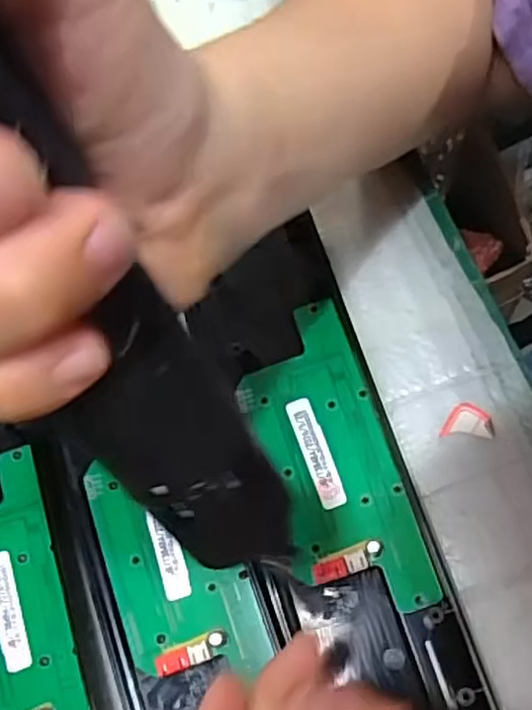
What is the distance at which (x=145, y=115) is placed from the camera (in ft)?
0.461

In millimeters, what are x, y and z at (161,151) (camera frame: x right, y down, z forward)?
(-19, -37, 147)

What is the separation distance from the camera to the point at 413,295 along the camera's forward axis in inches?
12.36

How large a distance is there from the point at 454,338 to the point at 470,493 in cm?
7.2

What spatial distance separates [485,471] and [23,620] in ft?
0.653

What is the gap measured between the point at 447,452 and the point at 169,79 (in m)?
0.188

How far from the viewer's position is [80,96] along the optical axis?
0.134 m

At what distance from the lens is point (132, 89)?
13.6cm

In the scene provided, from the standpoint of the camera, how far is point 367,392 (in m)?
0.283

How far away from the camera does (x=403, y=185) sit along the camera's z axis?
1.104 feet

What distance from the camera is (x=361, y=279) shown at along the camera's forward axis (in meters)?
0.320

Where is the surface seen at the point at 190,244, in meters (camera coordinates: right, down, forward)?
(-0.016, -0.022, 0.166)

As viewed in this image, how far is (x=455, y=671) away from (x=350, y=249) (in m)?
0.194

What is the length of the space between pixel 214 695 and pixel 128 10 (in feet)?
0.567

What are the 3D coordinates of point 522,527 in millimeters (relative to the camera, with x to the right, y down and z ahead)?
(106, 72, 256)

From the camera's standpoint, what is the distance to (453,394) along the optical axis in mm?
289

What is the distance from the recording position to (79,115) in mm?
136
